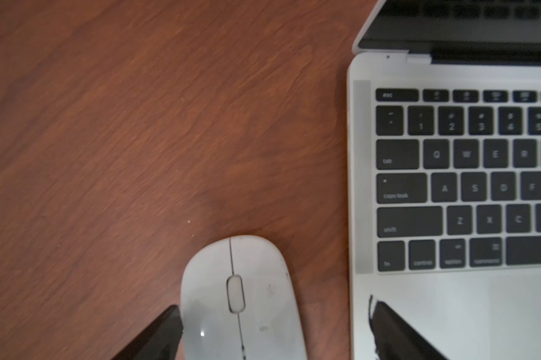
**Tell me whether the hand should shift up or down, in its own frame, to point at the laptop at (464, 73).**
To aim directly at the laptop at (464, 73), the end effector must shift, in its own frame, up.

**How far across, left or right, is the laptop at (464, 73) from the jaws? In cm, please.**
11.3 centimetres right to line up with the laptop at (464, 73).

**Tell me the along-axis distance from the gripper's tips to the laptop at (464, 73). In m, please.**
Roughly 0.082 metres.

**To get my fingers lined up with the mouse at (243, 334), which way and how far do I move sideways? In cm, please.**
Best guess: 1.7 centimetres left.

